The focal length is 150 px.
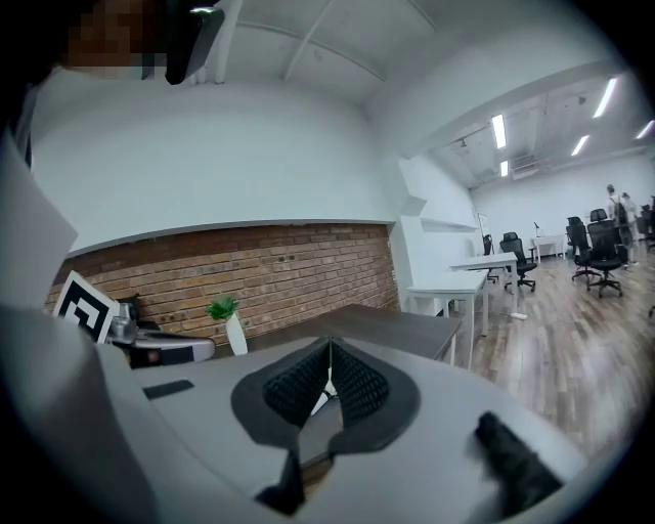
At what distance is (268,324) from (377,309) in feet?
2.379

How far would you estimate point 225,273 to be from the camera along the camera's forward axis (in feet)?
2.724

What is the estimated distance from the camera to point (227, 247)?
2.792 feet

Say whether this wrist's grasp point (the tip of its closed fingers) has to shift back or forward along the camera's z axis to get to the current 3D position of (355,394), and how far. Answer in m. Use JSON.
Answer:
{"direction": "back", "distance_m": 0.032}

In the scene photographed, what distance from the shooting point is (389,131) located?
54.36 inches

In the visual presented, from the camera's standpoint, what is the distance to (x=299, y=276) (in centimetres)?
106.8

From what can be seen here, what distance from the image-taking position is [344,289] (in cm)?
124.4

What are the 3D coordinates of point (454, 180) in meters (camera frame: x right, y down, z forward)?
(3.632, -2.349, 3.431)

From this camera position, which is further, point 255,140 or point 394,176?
point 394,176

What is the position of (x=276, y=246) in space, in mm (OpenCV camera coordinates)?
(-353, -106, 1012)

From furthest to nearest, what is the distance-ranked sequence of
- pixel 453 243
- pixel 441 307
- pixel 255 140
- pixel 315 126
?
pixel 453 243
pixel 441 307
pixel 315 126
pixel 255 140

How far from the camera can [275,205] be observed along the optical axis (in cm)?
89.6

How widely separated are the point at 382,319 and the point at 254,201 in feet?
3.325

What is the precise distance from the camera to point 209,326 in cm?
74.0

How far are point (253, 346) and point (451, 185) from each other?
192.86 inches

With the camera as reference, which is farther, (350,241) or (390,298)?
(390,298)

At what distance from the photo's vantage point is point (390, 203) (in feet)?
4.899

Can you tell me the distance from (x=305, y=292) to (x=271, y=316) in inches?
11.19

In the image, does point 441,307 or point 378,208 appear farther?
point 441,307

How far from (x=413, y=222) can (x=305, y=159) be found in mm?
1293

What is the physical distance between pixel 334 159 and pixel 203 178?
1003 mm

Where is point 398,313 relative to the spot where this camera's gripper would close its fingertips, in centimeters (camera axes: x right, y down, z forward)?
(42.0, 25.5, 74.2)

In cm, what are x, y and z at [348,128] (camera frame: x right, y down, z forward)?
(20.9, -143.8, 135.5)

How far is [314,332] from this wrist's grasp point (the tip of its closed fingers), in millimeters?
805

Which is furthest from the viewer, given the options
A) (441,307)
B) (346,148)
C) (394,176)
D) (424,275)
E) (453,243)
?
(453,243)

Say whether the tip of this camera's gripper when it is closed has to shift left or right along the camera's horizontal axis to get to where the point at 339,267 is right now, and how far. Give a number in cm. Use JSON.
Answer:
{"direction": "right", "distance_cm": 9.0}

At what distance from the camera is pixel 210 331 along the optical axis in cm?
73.9
